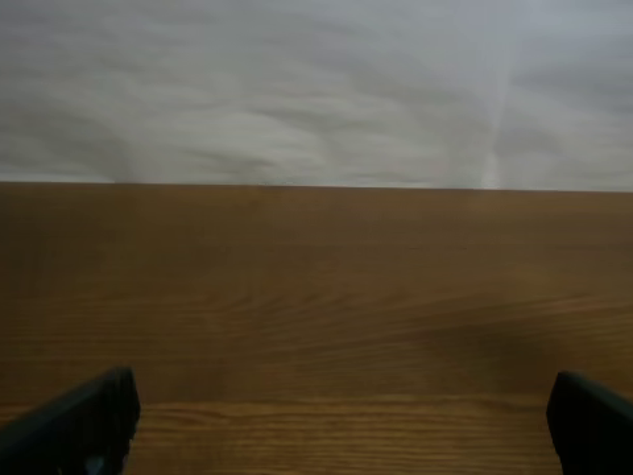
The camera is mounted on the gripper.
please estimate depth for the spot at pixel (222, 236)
20.3 inches, roughly.
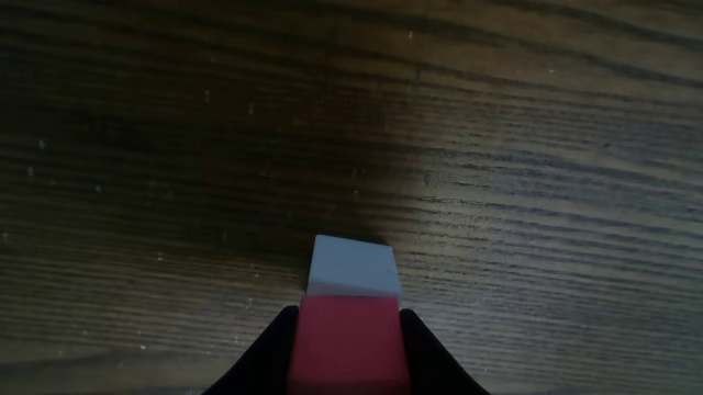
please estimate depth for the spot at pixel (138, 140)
4.2 inches, roughly.
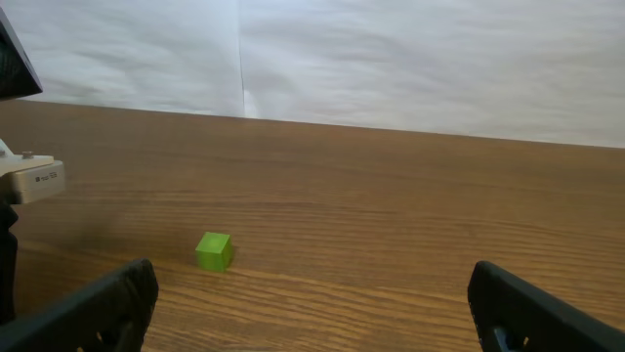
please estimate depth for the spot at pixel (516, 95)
22.0 inches, roughly.
